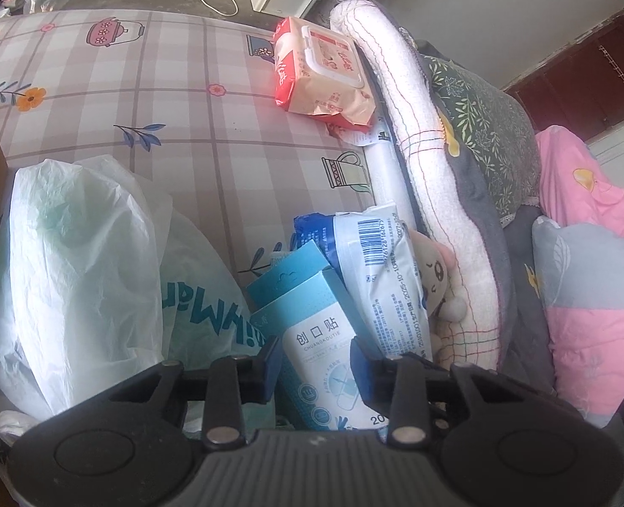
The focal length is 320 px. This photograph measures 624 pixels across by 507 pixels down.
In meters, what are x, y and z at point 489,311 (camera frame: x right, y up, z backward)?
(0.190, -0.060, -0.295)

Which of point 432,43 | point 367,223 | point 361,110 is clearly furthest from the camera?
point 432,43

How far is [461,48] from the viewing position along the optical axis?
1811mm

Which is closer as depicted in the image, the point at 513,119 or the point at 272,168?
the point at 272,168

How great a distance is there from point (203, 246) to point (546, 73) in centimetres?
310.6

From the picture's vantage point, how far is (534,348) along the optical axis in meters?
0.40

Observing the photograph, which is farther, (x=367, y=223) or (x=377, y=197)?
(x=377, y=197)

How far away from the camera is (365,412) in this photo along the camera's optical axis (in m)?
0.18

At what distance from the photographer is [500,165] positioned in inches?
15.79

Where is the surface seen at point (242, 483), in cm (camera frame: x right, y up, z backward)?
(-1.3, -4.1, -4.5)

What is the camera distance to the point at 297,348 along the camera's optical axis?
0.20 meters

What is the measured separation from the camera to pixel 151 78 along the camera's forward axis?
0.890 feet

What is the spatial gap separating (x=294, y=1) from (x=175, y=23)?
129.5 centimetres

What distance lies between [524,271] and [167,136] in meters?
0.57

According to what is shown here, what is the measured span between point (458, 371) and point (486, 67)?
113.35 inches

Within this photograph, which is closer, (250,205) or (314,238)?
(314,238)

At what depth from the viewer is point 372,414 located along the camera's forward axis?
0.18 metres

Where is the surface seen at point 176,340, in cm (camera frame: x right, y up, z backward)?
(-6.5, -4.1, -13.6)

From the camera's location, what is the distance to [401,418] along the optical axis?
63 mm

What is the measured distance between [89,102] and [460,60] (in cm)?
258.9

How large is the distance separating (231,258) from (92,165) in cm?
14.0

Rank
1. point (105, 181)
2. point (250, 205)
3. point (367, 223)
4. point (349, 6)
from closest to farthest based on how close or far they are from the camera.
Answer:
point (105, 181), point (367, 223), point (250, 205), point (349, 6)

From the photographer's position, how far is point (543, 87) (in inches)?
74.36
